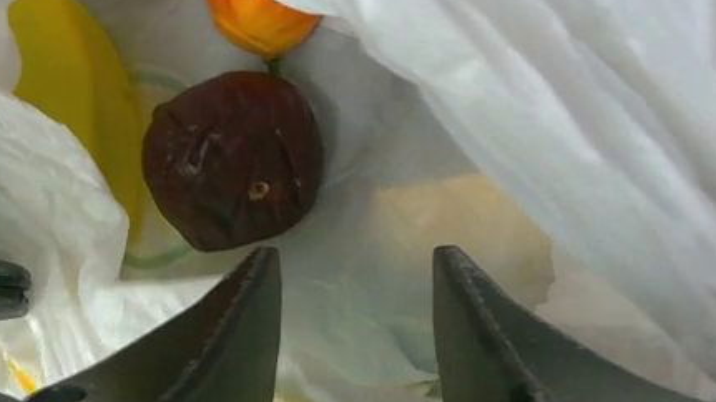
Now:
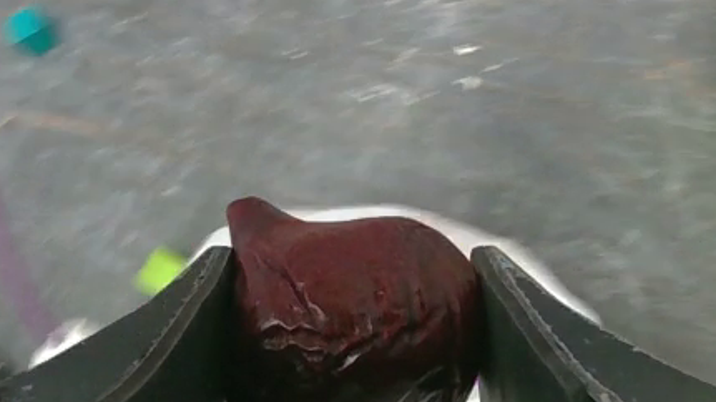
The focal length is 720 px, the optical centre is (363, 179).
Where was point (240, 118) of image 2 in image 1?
out of view
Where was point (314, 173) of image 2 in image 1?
out of view
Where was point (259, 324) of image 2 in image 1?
moved
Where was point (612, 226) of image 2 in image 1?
out of view
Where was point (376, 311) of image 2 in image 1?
moved
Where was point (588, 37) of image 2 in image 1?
out of view
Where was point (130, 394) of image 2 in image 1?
on the gripper
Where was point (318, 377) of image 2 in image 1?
moved
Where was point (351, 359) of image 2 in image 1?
moved
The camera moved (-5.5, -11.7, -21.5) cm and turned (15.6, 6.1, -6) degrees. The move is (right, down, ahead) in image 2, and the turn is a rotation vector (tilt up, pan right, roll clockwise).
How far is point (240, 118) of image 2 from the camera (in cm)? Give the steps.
In image 1: out of view, so can't triangulate
Depth ≈ 51.2 cm
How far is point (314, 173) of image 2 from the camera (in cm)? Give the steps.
In image 1: out of view, so can't triangulate
Depth ≈ 49.0 cm
